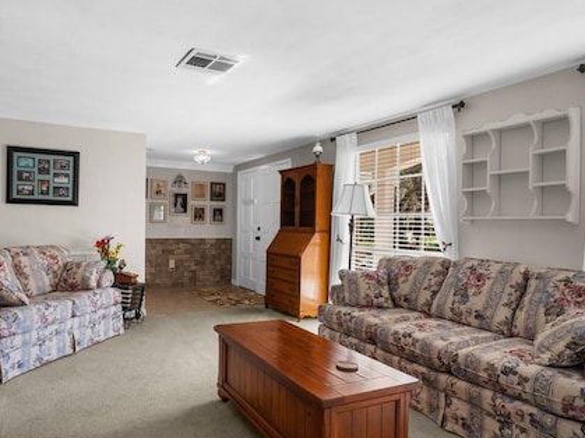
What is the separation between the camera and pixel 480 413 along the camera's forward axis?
246cm

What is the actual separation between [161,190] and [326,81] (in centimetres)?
493

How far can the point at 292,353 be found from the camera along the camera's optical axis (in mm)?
2410

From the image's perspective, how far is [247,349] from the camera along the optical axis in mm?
2453

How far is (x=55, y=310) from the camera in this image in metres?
3.43

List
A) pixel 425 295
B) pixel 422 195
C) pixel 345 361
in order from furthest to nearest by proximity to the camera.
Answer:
pixel 422 195
pixel 425 295
pixel 345 361

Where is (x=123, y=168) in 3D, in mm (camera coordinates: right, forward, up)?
(-2084, 5088, 627)

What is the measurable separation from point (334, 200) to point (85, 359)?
336 cm

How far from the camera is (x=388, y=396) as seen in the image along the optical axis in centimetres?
197

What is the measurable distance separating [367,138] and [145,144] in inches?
112

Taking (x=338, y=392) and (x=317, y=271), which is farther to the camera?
(x=317, y=271)

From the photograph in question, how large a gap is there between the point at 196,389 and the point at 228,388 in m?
0.40

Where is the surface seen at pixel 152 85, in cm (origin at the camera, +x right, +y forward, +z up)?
(-117, 348, 111)

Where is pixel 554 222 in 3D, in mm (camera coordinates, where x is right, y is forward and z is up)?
(1902, 3379, -29)

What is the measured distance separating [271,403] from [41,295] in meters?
2.82

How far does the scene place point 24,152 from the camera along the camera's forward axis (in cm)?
445

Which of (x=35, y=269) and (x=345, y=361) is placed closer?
(x=345, y=361)

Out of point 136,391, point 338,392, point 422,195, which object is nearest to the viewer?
point 338,392

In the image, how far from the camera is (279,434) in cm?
215

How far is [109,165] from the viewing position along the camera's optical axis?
4995mm

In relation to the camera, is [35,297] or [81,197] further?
[81,197]

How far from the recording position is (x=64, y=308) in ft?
11.6

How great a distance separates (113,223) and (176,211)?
8.98 ft
